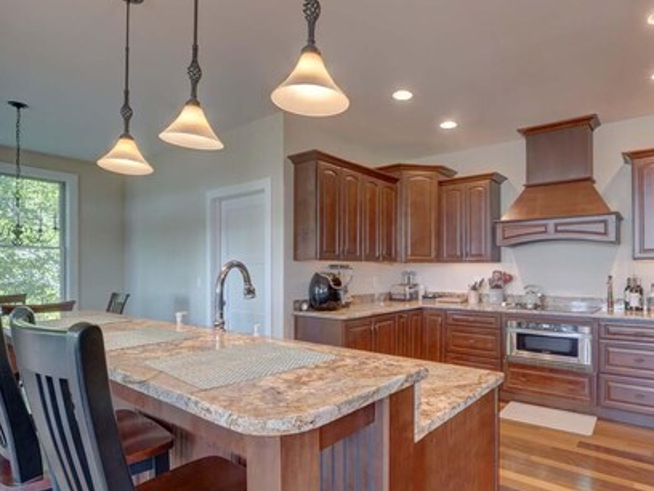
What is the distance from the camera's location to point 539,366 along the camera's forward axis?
344 centimetres

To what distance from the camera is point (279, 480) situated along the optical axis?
72 centimetres

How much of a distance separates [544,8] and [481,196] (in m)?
2.41

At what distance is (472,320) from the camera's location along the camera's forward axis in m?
3.98

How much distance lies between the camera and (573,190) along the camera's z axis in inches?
146

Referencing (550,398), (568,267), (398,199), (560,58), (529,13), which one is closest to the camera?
(529,13)

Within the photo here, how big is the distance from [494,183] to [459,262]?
3.31 ft

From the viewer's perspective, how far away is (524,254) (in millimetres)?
4299

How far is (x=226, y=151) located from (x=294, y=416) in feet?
14.4

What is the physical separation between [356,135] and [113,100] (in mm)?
2324

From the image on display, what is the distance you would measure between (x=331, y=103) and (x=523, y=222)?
2.92m

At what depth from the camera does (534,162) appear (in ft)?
13.0

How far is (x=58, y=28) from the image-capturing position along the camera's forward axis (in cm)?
304

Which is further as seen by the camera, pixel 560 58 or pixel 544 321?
pixel 544 321

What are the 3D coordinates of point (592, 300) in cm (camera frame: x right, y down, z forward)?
(280, 58, 376)

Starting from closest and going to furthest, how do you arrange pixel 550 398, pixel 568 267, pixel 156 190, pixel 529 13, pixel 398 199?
pixel 529 13 → pixel 550 398 → pixel 568 267 → pixel 398 199 → pixel 156 190

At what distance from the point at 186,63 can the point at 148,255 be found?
347cm

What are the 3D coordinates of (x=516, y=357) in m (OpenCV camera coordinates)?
(1.87, 1.09, 3.60)

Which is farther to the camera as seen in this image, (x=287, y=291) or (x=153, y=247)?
(x=153, y=247)

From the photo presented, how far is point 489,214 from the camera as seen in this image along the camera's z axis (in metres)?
4.39

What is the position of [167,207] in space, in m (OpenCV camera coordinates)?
(-1.97, -0.46, 5.77)

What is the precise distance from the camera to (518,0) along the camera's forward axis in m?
2.20
